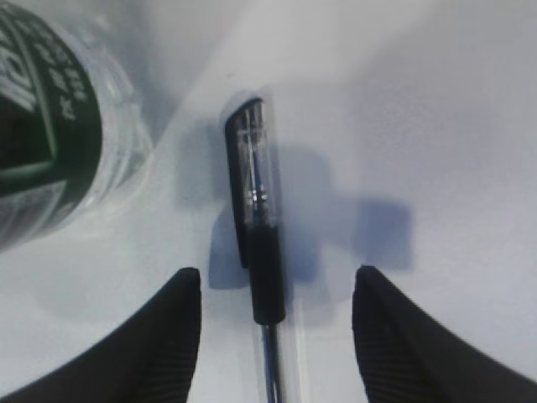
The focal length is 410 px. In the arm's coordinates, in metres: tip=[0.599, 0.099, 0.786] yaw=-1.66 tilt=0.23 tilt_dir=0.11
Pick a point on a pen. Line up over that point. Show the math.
Pen: at (256, 222)
Where the gripper would land: (276, 289)
Error right in the image ≈ -0.007 m
Error up in the image ≈ 0.021 m
Image right, in the arm's axes = (cos(yaw), sin(yaw)) = (cos(-1.66), sin(-1.66)) = (-0.089, -0.996)
Image up, in the arm's axes = (-sin(yaw), cos(yaw)) = (0.996, -0.089)
Move = error right * image right + error up * image up = -0.007 * (-0.089, -0.996) + 0.021 * (0.996, -0.089) = (0.022, 0.005) m
Goal = tip + move = (0.599, 0.099) + (0.022, 0.005) = (0.621, 0.104) m
Length of the move = sqrt(0.022^2 + 0.005^2) = 0.023 m
Lined up before the move (within 0.02 m)? 0.023 >= 0.02, so no
